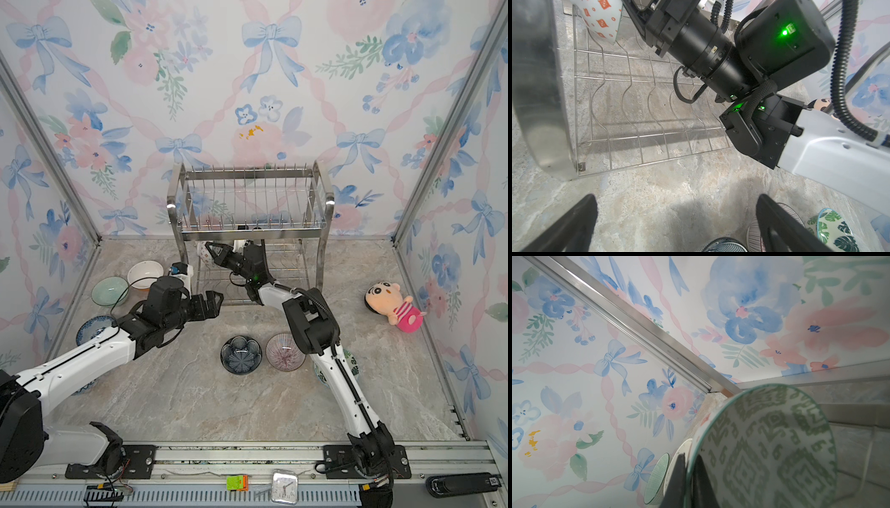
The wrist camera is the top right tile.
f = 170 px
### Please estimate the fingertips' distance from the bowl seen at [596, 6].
About 20.5 centimeters straight-line.

